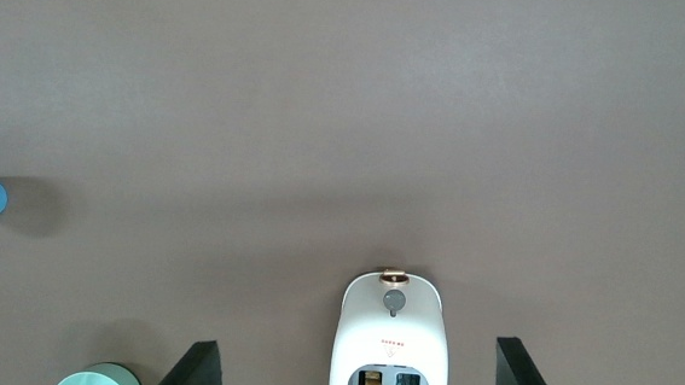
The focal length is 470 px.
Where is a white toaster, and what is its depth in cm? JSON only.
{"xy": [390, 350], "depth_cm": 50.0}
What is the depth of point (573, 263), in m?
0.65
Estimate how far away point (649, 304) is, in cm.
65.1
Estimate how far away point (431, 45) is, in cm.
61.5
